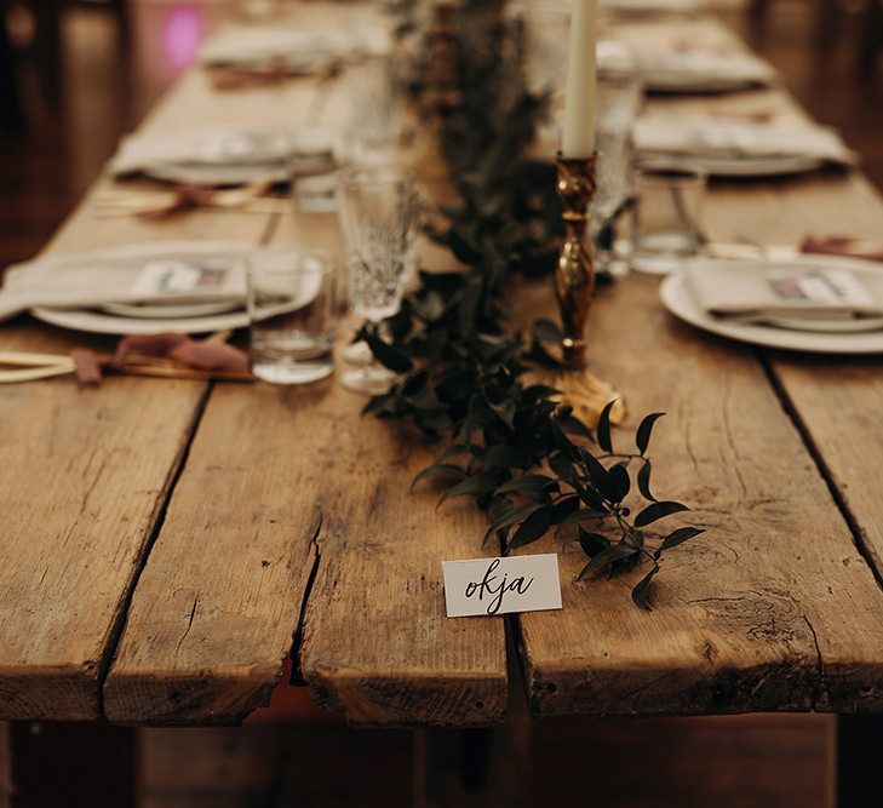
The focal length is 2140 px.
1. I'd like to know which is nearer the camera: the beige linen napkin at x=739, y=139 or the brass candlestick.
That's the brass candlestick.
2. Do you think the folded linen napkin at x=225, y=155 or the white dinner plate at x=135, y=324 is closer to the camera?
The white dinner plate is closer.
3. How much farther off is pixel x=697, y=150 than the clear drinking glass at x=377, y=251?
Around 0.65 m deeper.
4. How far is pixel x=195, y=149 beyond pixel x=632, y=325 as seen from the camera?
About 0.52 m.
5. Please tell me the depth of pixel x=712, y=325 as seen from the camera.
Pixel x=712, y=325 sits about 2.00 m away.
